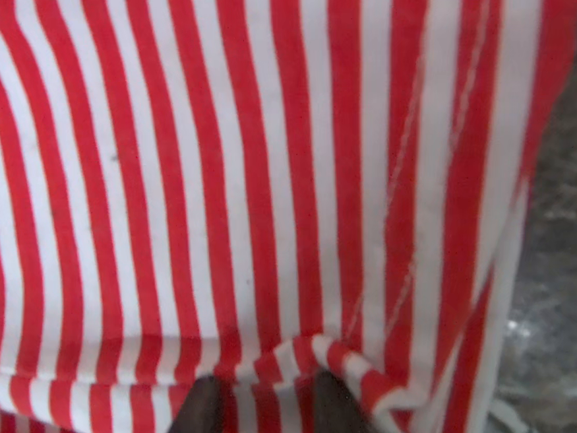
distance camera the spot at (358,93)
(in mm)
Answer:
~78 mm
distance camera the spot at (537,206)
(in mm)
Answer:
~84 mm
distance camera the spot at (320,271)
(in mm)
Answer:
~91 mm
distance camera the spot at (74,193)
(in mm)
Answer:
~95 mm
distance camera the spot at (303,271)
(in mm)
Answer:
~92 mm
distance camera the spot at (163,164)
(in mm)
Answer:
~89 mm
